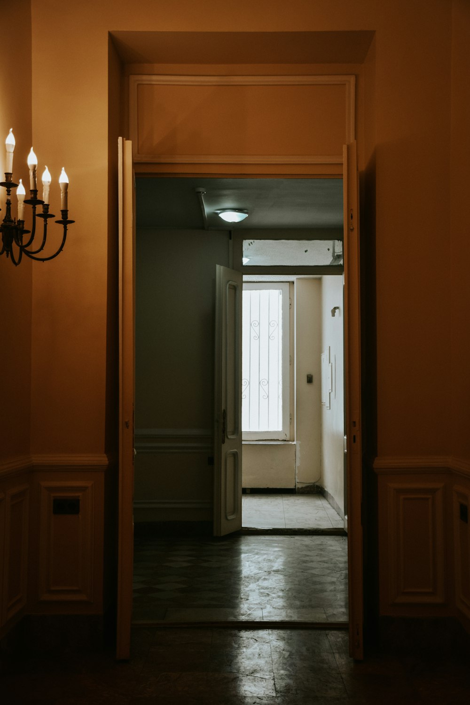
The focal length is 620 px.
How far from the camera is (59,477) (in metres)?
3.22

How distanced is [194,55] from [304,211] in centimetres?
235

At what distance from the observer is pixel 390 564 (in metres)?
3.19

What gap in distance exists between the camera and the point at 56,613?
3148 mm

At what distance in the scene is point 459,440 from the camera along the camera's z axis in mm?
3156

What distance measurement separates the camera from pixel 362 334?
3.52m

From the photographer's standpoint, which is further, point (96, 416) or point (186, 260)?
point (186, 260)

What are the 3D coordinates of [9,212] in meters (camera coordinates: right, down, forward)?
(-0.95, -0.59, 2.59)

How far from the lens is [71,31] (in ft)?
10.8

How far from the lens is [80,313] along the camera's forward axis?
3252 mm

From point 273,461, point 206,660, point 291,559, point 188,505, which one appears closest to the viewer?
point 206,660

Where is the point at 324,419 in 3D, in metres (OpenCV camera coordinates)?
(1.14, 0.85, 7.86)

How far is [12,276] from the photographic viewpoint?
3.04 metres

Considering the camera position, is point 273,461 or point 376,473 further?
point 273,461

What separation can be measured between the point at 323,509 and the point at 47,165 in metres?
5.05

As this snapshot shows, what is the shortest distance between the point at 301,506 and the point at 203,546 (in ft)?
6.73

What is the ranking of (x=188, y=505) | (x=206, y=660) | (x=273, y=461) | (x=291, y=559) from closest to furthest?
(x=206, y=660) < (x=291, y=559) < (x=188, y=505) < (x=273, y=461)

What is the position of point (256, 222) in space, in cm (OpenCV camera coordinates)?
(21, -128, 605)

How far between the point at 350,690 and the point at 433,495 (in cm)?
105

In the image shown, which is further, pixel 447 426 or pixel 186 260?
pixel 186 260

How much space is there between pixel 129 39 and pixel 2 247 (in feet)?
4.49

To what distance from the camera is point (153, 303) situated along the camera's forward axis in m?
6.05

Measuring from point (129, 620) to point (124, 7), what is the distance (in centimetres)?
315
